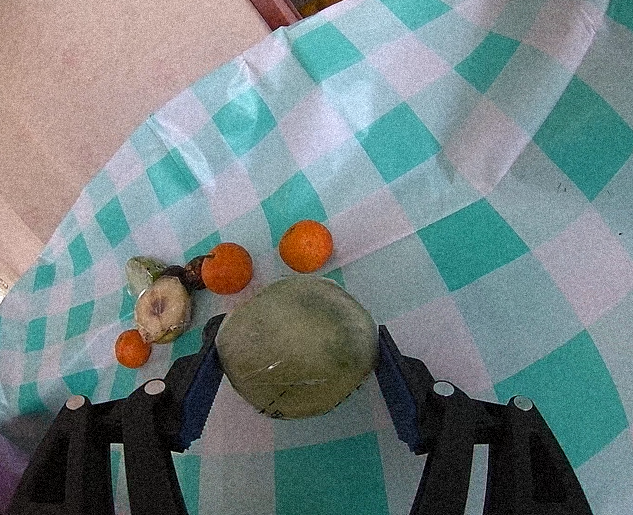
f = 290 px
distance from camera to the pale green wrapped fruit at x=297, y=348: 99 millimeters.
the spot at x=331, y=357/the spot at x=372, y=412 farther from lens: The spot at x=372, y=412.
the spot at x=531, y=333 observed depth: 104 millimeters.
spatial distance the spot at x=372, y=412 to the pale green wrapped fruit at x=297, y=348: 57 millimeters.
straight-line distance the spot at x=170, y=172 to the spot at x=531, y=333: 349 millimeters.
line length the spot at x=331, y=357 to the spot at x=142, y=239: 306 millimeters.
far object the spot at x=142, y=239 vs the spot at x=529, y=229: The spot at x=142, y=239.
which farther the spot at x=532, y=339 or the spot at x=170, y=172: The spot at x=170, y=172.
